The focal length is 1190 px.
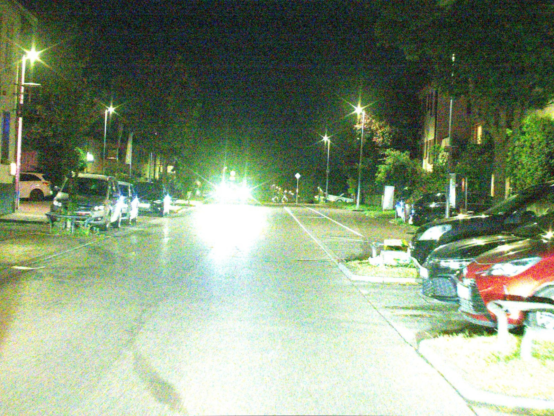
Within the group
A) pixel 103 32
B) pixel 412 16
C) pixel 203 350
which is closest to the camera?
pixel 203 350

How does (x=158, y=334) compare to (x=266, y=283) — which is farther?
(x=266, y=283)

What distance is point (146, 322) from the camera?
1322 centimetres

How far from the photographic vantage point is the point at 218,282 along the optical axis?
1881 centimetres

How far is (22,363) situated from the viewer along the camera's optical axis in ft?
32.6

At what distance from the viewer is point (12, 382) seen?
29.7 feet

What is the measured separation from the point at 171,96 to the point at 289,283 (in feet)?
143

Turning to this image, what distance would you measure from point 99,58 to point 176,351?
21.5 m

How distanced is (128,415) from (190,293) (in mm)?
8800

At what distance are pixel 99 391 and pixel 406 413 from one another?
2320 millimetres

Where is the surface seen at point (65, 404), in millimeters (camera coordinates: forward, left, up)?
(8293, 1475, -1357)

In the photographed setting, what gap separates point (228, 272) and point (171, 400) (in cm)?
1207

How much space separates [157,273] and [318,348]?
9.01 metres

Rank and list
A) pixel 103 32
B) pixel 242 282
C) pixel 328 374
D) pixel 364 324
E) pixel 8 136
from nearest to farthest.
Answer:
pixel 328 374 < pixel 364 324 < pixel 242 282 < pixel 103 32 < pixel 8 136

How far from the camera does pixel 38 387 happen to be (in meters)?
8.96

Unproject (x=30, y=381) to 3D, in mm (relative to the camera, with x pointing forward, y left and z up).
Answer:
(9144, 1894, -1327)

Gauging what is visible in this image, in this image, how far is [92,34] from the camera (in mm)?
31672

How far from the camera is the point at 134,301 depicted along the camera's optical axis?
50.1 feet

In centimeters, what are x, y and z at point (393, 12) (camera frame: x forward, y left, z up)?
(2035, -200, 333)

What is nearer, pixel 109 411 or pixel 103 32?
pixel 109 411

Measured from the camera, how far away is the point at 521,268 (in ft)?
38.1

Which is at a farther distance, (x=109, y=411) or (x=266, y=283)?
(x=266, y=283)

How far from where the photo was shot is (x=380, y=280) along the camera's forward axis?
18852 millimetres
